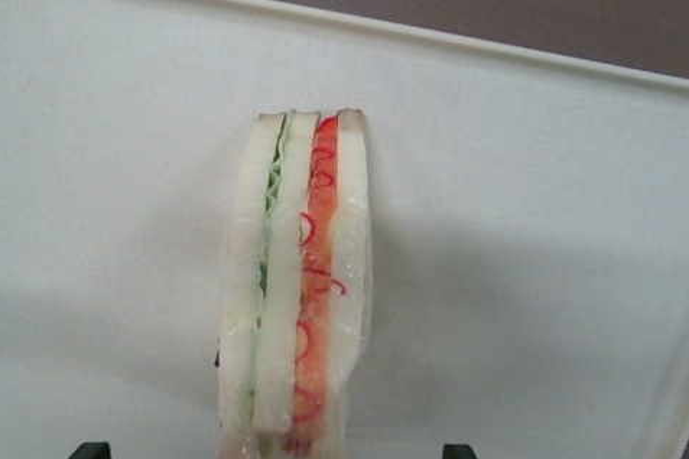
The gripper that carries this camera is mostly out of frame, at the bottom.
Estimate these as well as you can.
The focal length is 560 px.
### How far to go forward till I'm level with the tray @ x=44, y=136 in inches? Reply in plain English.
4.1 inches along the approach axis.

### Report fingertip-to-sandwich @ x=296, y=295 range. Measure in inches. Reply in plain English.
approx 1.9 inches

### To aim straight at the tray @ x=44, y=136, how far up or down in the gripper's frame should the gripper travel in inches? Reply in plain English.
Estimate: 3.9 inches up.

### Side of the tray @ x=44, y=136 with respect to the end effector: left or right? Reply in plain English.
Should be left.

